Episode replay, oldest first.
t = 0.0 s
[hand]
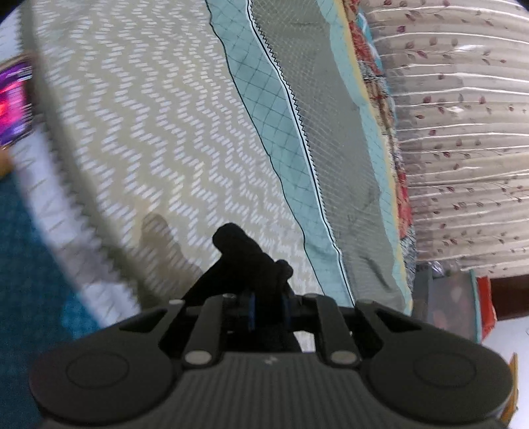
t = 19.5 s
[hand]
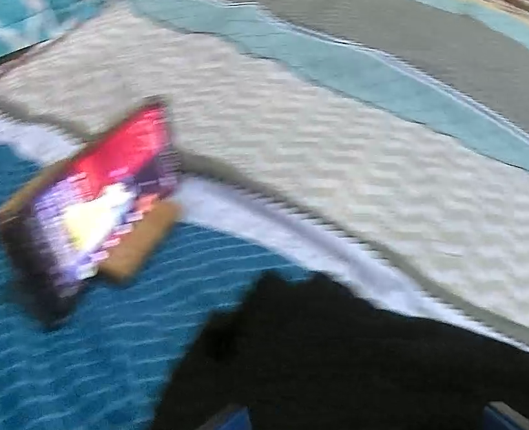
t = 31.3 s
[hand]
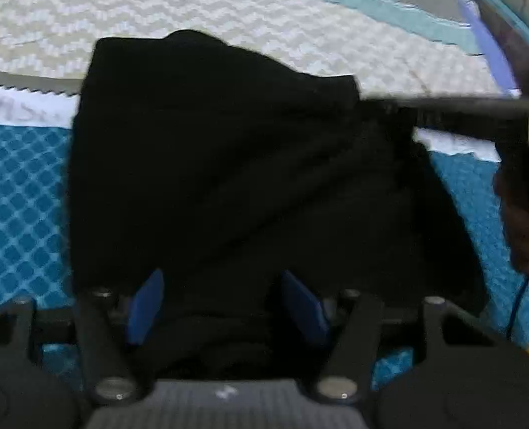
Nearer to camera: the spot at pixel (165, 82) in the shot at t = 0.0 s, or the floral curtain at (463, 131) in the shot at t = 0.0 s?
the spot at pixel (165, 82) in the shot at t = 0.0 s
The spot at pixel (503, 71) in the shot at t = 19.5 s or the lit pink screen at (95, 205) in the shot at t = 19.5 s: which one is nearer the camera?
the lit pink screen at (95, 205) in the shot at t = 19.5 s
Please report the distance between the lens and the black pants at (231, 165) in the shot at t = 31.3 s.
180 mm
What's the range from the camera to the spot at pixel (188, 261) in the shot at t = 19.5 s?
316 mm
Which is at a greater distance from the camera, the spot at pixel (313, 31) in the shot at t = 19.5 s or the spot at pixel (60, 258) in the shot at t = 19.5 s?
the spot at pixel (313, 31) in the shot at t = 19.5 s
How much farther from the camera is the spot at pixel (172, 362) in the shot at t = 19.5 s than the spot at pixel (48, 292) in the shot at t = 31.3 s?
86 mm
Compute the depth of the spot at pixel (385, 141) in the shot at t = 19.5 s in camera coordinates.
504 mm
